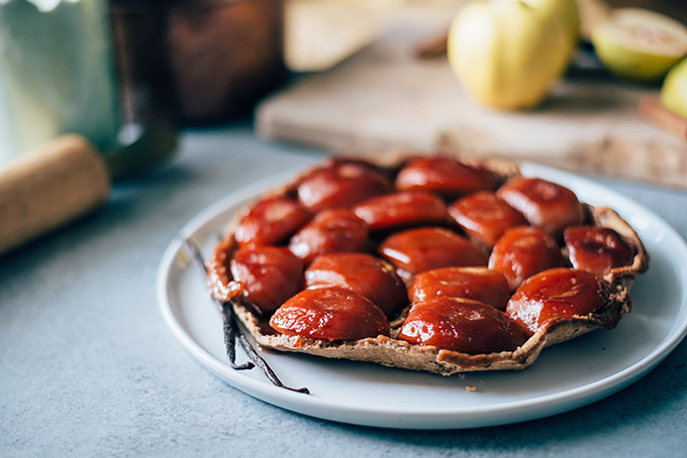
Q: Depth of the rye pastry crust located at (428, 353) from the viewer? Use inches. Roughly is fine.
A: 20 in
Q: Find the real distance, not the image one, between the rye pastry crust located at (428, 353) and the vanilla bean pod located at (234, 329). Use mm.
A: 111 mm
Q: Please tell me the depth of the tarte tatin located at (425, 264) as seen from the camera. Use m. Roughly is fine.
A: 0.57 m
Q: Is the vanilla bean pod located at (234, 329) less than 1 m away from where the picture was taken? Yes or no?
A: yes
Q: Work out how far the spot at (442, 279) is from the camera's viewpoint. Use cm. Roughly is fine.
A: 55 cm
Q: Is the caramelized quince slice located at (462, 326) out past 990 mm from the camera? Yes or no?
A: no
